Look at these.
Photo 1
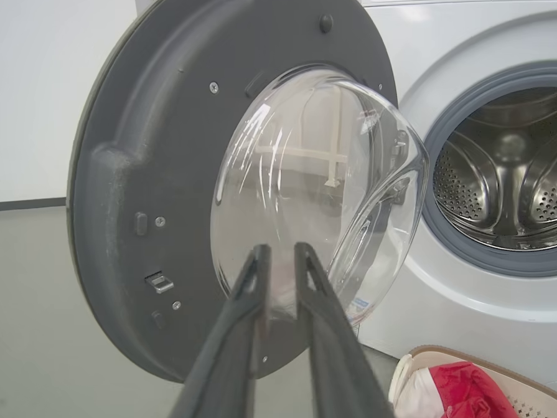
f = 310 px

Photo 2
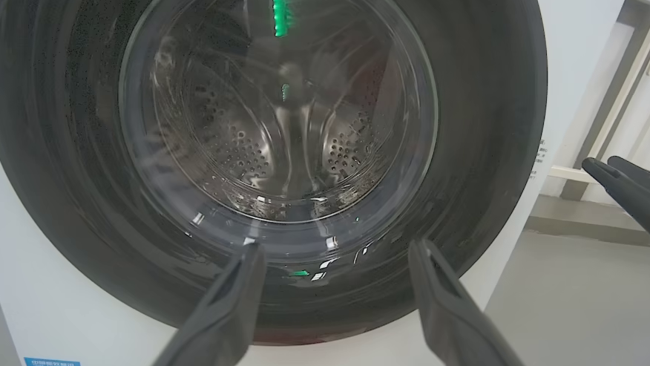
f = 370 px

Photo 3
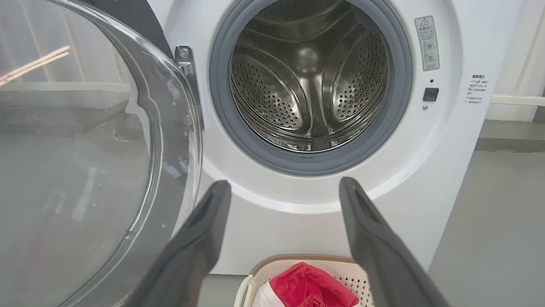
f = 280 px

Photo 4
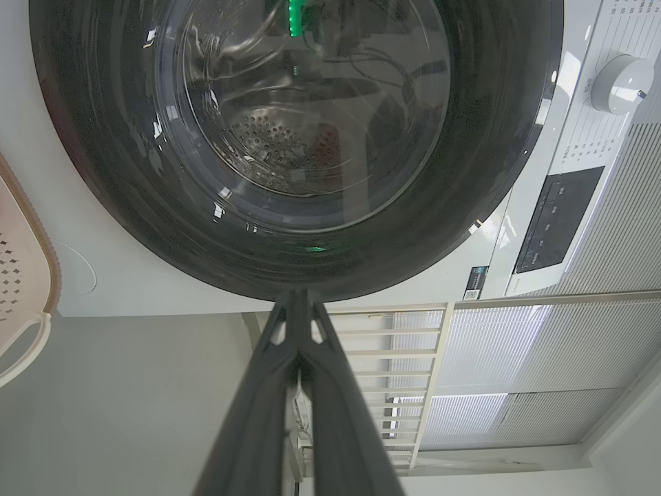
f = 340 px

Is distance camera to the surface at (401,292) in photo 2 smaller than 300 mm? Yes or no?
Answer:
no
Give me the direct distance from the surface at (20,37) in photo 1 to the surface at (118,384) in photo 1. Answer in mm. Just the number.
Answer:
1060
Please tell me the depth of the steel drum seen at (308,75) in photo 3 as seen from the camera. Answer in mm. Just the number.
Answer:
458
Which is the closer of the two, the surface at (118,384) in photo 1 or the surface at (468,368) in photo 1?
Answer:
surface at (468,368) in photo 1
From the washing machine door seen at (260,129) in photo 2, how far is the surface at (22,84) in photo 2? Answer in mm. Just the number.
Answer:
197
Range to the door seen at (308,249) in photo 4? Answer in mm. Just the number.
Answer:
420
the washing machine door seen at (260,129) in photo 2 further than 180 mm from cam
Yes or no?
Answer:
yes
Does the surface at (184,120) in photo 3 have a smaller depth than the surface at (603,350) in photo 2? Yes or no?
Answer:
yes
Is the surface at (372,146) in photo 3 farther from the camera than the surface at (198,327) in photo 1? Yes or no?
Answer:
yes
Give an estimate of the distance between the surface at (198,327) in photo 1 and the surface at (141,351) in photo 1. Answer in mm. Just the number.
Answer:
48
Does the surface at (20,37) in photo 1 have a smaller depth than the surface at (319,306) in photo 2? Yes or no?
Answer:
no
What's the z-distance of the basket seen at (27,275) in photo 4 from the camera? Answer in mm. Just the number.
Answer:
376
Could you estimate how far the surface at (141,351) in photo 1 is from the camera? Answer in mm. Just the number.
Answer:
246
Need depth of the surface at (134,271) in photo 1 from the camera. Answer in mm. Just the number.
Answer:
218
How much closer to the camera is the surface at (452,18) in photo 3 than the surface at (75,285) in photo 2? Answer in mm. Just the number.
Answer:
54
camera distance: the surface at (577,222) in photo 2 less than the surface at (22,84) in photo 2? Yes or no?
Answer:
no
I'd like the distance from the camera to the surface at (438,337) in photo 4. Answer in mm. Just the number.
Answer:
1961
